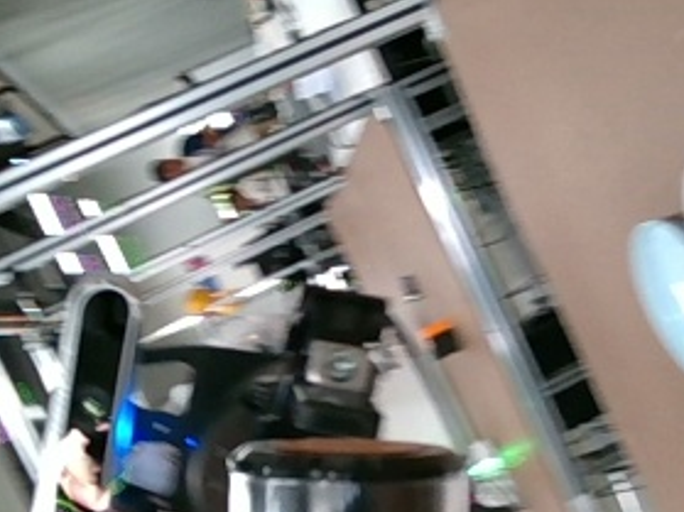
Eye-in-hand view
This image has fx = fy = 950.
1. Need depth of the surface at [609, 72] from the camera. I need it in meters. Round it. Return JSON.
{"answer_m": 0.90}
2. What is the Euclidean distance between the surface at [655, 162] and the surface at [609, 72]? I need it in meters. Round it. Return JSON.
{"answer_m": 0.10}
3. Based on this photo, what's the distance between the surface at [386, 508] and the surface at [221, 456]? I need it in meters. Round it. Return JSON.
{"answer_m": 0.21}
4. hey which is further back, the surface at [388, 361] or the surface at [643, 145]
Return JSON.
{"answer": "surface at [643, 145]"}
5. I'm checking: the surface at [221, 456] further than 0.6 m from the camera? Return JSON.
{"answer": false}
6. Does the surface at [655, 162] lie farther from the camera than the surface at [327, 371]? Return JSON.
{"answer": true}
